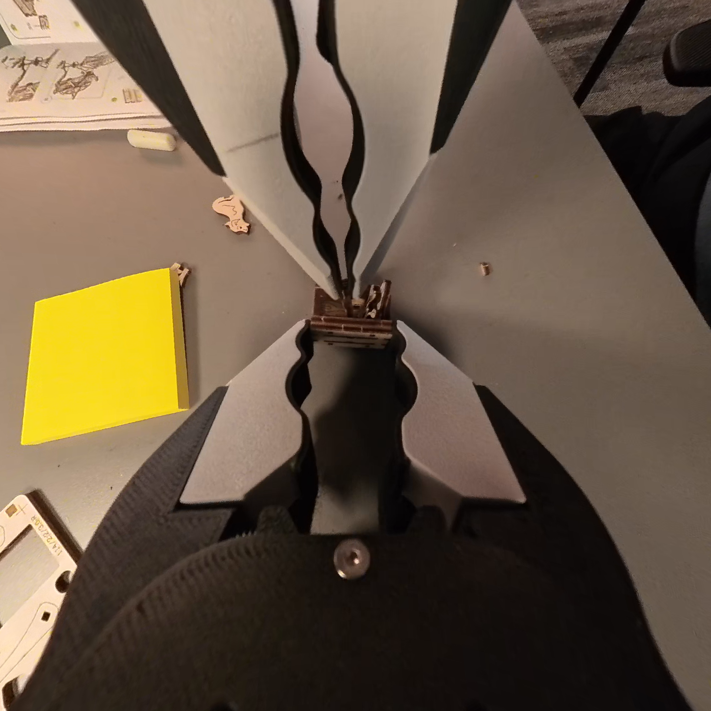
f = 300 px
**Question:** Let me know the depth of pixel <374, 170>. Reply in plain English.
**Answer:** In this image, the depth of pixel <374, 170> is roughly 3.3 inches.

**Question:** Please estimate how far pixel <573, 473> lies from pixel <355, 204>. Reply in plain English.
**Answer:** The actual distance between pixel <573, 473> and pixel <355, 204> is close to 5.6 inches.

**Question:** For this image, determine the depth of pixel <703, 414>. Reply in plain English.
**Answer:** Pixel <703, 414> sits 5.3 inches from the camera.

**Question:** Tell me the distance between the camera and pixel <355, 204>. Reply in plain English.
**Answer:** The depth at pixel <355, 204> is 3.6 inches.

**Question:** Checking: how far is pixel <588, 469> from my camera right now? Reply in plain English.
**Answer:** From the viewpoint of this photo, pixel <588, 469> is 5.2 inches away.

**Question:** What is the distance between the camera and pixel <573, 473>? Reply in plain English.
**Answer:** The camera is separated from pixel <573, 473> by 5.2 inches.

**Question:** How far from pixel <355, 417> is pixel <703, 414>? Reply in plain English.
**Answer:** The straight-line distance between pixel <703, 414> and pixel <355, 417> is 6.2 inches.

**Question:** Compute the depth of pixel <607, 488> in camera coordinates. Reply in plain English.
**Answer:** Pixel <607, 488> lies at roughly 5.1 inches from the camera.

